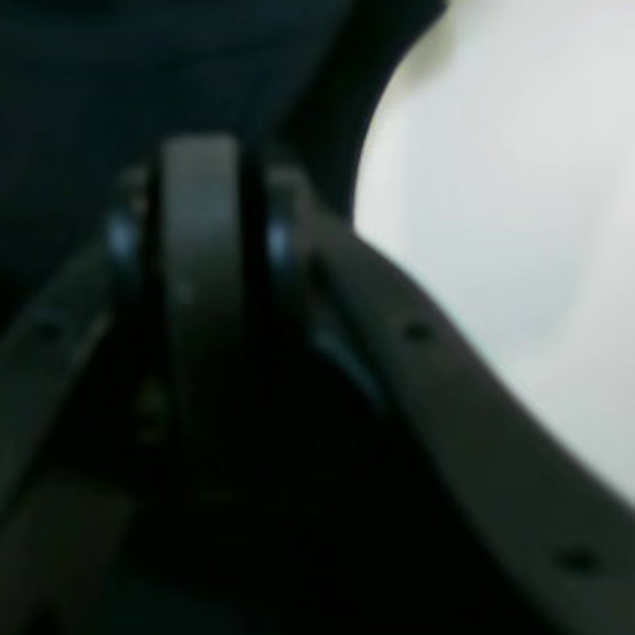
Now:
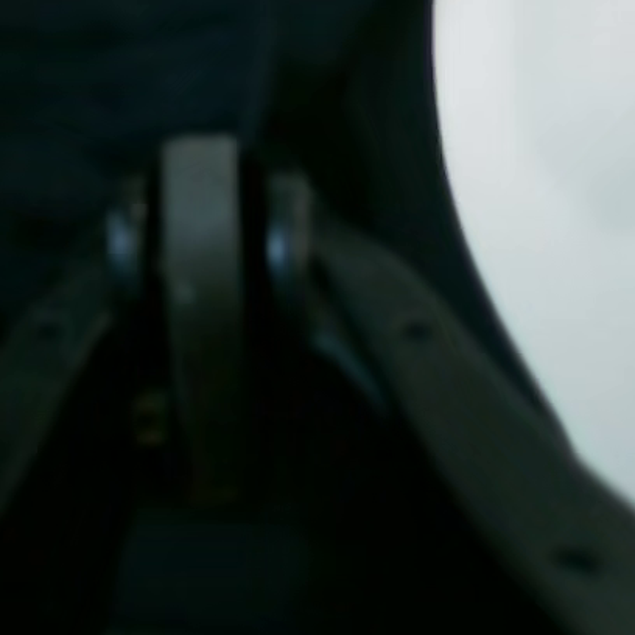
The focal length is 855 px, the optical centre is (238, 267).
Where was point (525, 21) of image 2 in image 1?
[410, 198]
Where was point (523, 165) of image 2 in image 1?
hidden
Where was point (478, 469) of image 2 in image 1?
on the gripper
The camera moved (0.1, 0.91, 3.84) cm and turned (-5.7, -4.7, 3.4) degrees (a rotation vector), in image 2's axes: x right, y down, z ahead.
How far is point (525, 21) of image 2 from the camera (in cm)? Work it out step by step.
In image 1: (410, 198)
Lens distortion: small
With the camera's turn undone = (410, 198) rotated by (5.7, 4.7, -3.4) degrees = (480, 96)
Shift in y = 96 − 21 = 75 px
Pixels from centre = 96 − 267 = -171 px
Depth = (focal length × move down − pixels from centre × move ahead) ÷ shift = (855 × 0.91 − (-171) × 3.84) ÷ 75 = (778.05 − (-656.64)) ÷ 75 = 1434.69 ÷ 75 = 19.1 cm
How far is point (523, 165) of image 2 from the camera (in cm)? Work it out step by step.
In image 1: hidden, so can't triangulate
Depth by eye ≈ 18.4 cm
